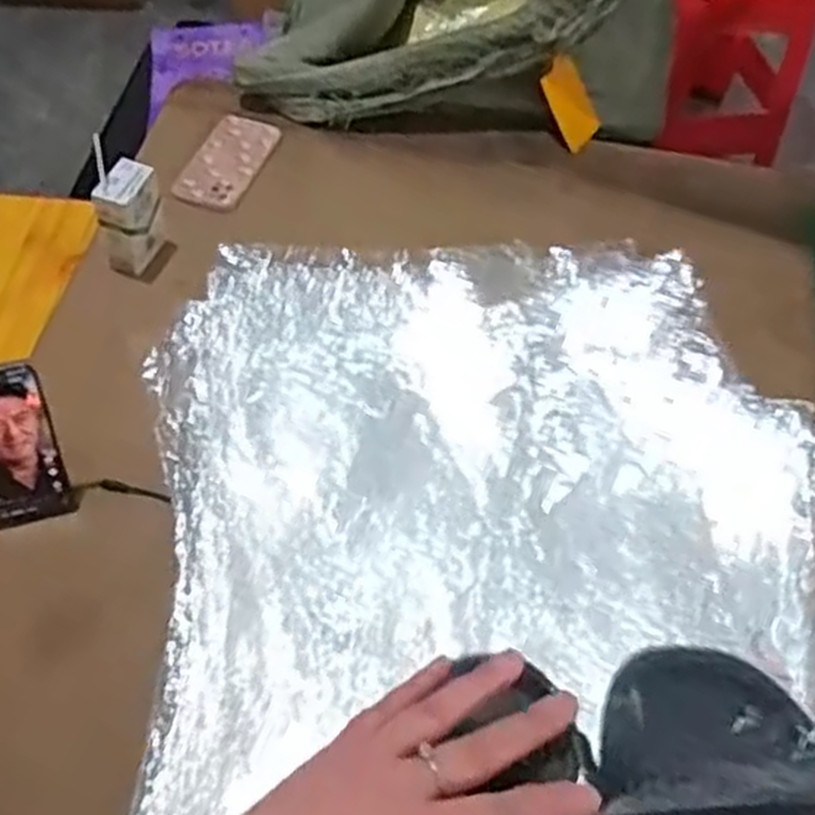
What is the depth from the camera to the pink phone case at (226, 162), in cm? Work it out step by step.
Edge pixels: (256, 119), (196, 206)
Real size parallel to the image plane: about 13.2 cm
Size in the image = sqrt((256 - 196)^2 + (206 - 119)^2) = 106 px
Focal length: about 940 px
Depth = focal length * real size / size in the image = 940 * 13.2 / 106 = 117.1 cm
